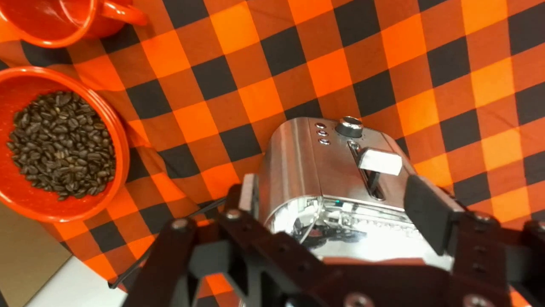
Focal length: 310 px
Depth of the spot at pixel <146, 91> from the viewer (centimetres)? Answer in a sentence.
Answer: Measured from the camera, the spot at pixel <146, 91> is 35.9 centimeters away.
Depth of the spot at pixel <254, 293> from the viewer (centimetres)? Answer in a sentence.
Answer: Measured from the camera, the spot at pixel <254, 293> is 10.2 centimeters away.
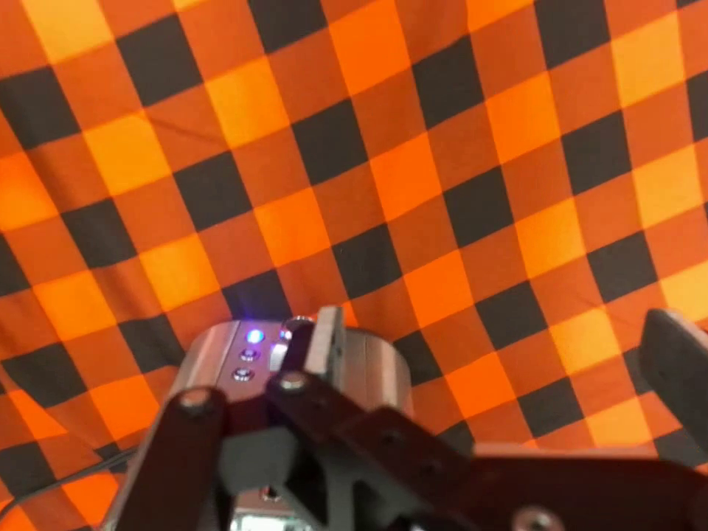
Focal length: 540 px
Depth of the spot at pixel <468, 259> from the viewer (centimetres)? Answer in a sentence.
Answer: Measured from the camera, the spot at pixel <468, 259> is 36.0 centimeters away.
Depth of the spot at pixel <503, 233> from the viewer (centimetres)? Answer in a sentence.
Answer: Measured from the camera, the spot at pixel <503, 233> is 35.3 centimeters away.
